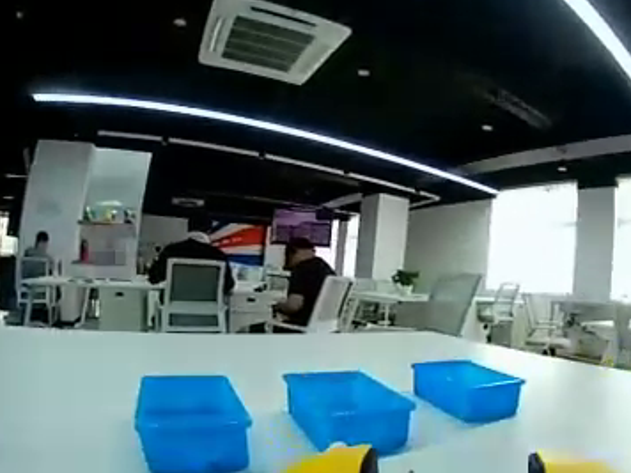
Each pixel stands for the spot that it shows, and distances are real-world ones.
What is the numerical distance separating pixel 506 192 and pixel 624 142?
193.1 cm

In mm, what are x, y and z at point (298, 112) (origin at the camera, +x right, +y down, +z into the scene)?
(-236, -1269, 3760)

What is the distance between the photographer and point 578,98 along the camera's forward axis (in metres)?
2.51

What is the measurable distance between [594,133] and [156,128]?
197.36 inches

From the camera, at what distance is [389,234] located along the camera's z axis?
5206mm

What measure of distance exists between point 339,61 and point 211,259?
5.828 ft

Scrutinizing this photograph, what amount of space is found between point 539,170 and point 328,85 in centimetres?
284.4

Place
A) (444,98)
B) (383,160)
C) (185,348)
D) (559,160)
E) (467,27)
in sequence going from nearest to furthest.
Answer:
(185,348) → (467,27) → (444,98) → (559,160) → (383,160)

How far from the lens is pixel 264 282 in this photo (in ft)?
11.09

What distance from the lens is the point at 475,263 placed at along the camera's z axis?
15.142ft

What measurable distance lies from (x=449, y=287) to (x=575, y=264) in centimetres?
301.6

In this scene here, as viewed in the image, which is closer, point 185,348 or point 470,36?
point 185,348

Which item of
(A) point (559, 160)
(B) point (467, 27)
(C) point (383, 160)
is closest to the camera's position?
(B) point (467, 27)

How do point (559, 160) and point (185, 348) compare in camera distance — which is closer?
point (185, 348)

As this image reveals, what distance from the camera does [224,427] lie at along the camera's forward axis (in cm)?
33.3

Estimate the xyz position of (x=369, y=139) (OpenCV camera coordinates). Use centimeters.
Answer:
(57.9, -112.9, 423.0)

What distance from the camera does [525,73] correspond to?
8.008 ft

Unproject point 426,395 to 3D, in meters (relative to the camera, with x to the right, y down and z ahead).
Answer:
(0.173, 0.265, 0.561)

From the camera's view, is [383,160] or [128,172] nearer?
[128,172]

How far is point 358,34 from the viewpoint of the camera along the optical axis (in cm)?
243.9

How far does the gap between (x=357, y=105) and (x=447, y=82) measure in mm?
949

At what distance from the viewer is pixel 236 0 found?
6.298 feet

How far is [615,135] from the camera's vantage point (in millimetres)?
2826
